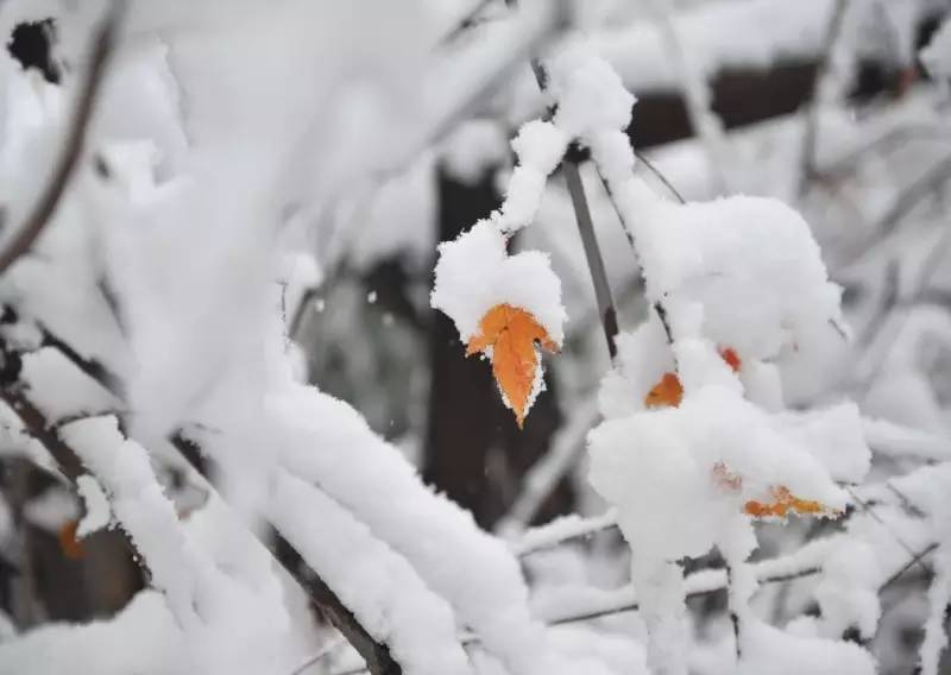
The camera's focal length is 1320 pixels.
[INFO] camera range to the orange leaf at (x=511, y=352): 50.6cm
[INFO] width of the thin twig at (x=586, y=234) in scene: 0.5cm
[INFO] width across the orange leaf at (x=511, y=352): 4.8cm
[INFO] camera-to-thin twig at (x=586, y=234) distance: 53.1cm
